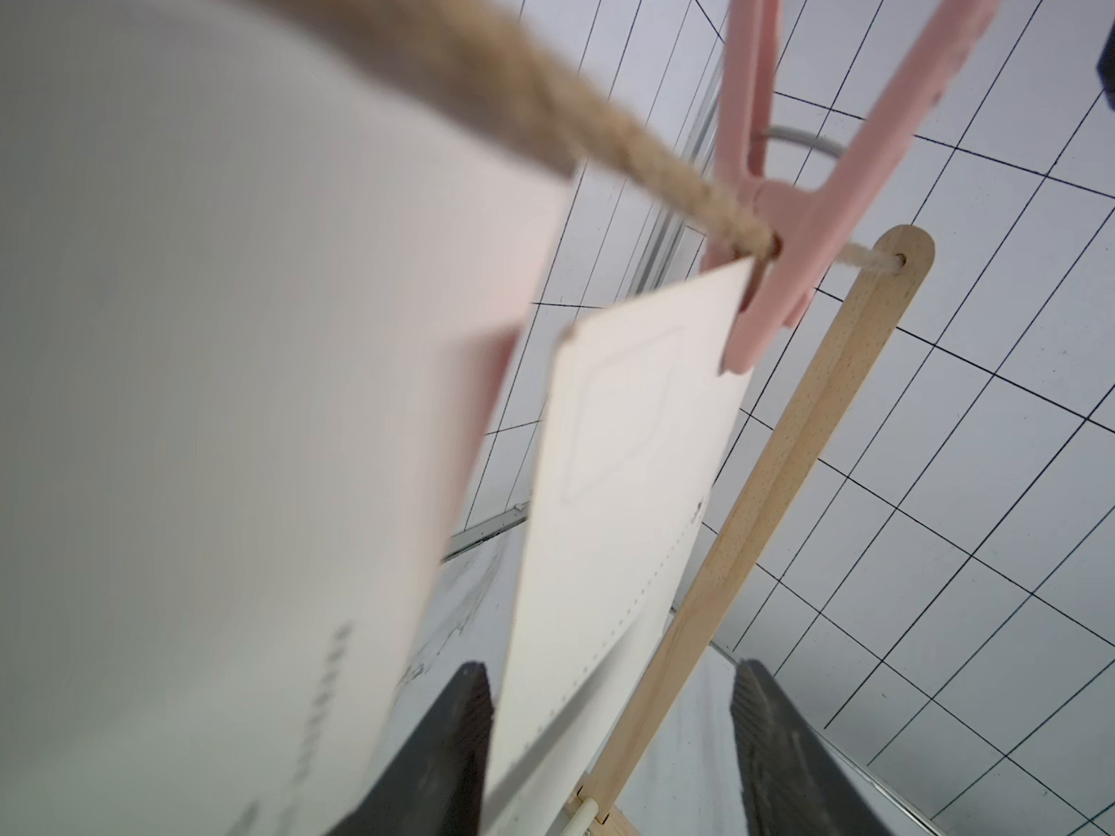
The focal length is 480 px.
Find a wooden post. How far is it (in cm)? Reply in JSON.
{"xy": [880, 295], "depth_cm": 23.0}
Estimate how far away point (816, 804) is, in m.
0.061
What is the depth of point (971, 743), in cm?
52.9
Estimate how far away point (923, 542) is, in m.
0.524
